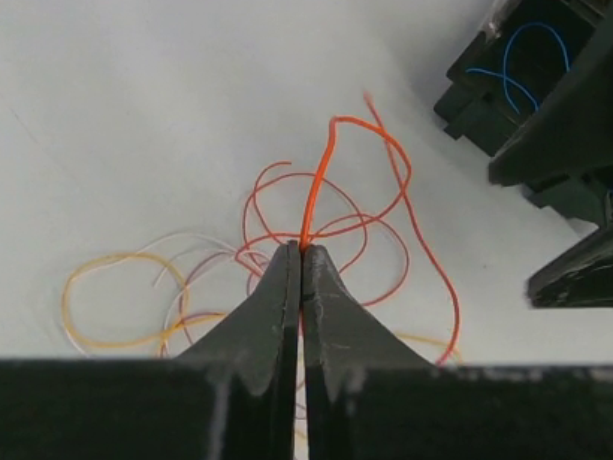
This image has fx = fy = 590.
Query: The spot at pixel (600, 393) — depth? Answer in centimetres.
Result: Roughly 3.4 cm from the viewpoint.
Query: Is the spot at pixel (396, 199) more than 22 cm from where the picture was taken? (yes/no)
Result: Yes.
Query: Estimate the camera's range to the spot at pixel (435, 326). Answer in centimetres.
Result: Its depth is about 46.0 cm.
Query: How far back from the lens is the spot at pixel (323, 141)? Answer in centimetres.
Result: 47.6 cm, roughly.
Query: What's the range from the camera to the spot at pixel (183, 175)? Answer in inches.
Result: 18.1 in from the camera.
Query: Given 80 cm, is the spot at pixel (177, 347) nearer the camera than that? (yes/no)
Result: Yes.
